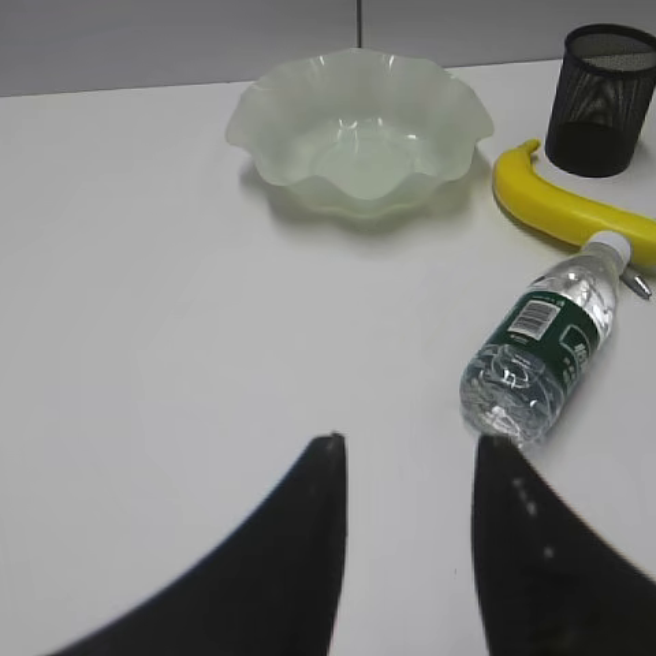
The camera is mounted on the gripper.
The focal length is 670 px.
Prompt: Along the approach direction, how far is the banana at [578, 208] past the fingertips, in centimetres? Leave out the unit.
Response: 39.2

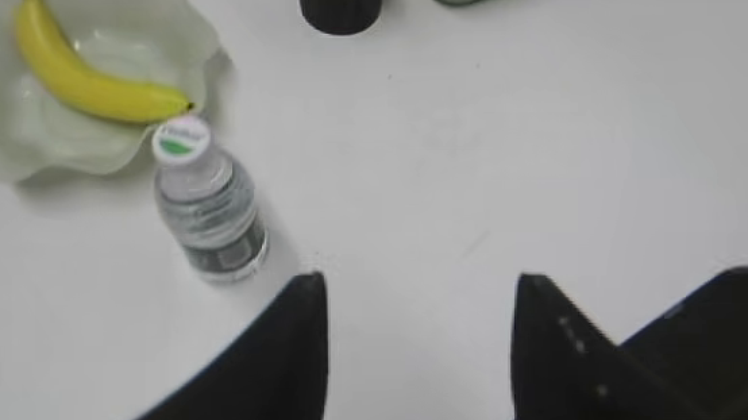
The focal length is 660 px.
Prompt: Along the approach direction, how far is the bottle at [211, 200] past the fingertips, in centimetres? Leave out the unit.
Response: 25.5

